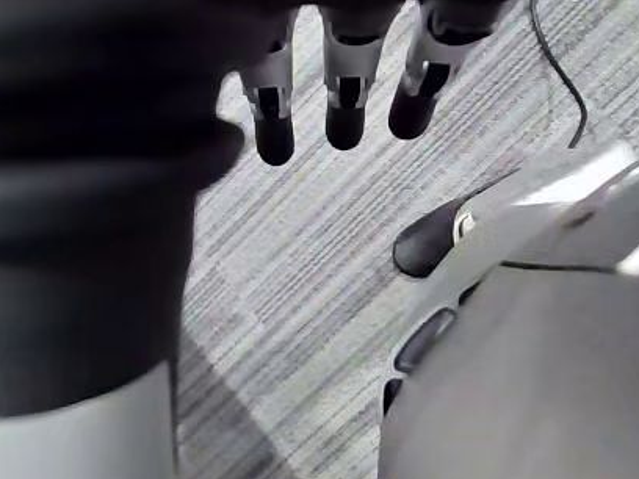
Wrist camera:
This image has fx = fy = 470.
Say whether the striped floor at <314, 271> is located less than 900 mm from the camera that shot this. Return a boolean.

true

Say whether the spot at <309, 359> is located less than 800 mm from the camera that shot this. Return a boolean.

true

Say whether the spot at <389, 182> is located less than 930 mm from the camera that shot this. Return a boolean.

true

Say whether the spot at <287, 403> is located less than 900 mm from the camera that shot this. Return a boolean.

true

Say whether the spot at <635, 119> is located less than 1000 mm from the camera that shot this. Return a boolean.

true

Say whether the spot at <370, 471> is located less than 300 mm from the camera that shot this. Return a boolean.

false

